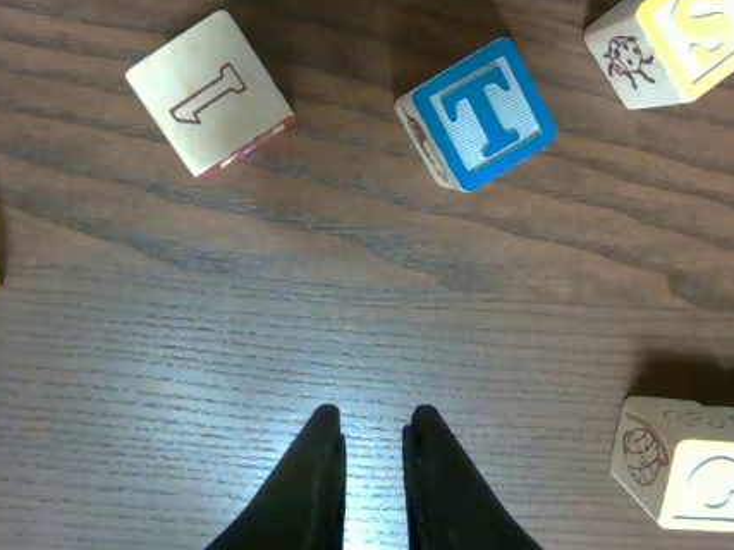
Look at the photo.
How wide is the cube seen at (212, 97), for grasping purposes (centimetres)?
roughly 2.9 centimeters
